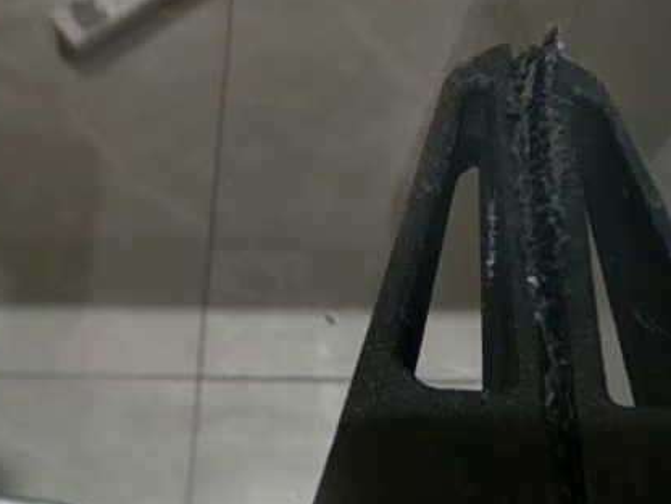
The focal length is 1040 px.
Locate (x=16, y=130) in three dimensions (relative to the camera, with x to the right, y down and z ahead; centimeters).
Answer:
(-35.6, -14.0, 120.6)

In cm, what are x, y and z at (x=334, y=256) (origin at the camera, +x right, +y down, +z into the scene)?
(0.3, 0.2, 115.7)

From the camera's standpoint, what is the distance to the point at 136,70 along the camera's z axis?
4.066ft

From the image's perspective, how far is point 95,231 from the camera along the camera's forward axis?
1164 mm

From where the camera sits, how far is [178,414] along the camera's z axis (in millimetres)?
1095

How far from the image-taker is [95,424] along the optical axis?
3.580ft

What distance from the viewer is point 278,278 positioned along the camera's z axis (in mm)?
1147

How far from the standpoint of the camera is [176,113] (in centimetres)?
121.8

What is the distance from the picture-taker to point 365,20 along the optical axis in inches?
50.07

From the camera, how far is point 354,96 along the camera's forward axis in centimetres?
123.2

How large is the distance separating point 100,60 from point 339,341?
0.44 m

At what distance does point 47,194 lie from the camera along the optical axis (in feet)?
3.87

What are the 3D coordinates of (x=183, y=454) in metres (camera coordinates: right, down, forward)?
(-0.147, 0.198, 1.080)
